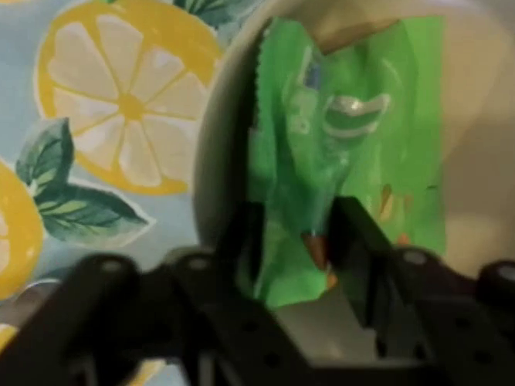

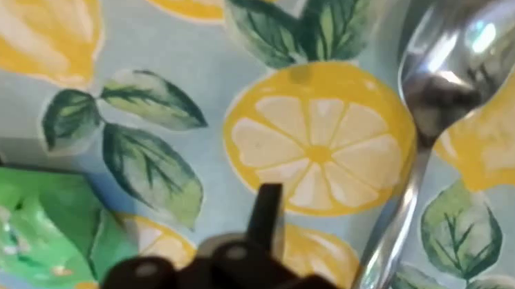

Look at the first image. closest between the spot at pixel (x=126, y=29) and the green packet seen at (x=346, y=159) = green packet seen at (x=346, y=159)
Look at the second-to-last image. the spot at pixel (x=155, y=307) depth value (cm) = 11.3
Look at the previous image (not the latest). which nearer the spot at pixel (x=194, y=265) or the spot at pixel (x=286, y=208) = spot at pixel (x=194, y=265)
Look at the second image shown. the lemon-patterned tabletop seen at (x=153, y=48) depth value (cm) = 19.9
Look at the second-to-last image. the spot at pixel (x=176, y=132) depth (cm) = 21.7
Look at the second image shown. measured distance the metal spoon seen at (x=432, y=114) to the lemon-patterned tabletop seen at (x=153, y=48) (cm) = 10.8
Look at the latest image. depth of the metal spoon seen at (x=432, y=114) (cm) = 17.6
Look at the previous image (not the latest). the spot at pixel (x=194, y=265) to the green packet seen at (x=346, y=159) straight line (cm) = 6.1
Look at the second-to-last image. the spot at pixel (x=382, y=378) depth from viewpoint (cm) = 9.8
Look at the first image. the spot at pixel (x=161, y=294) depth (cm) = 11.6
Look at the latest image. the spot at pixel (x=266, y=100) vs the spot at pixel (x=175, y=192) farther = spot at pixel (x=175, y=192)
